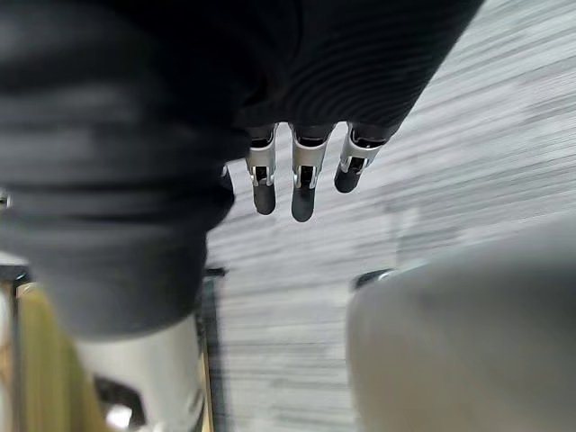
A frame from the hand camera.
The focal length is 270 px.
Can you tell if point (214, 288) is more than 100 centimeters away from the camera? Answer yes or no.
No.
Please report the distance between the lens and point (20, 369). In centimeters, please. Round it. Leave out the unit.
38
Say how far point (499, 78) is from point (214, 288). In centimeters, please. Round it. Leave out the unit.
81
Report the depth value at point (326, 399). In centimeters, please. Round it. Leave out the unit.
59
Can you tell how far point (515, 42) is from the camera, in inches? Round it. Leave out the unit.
19
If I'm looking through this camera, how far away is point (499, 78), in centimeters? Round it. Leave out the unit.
50
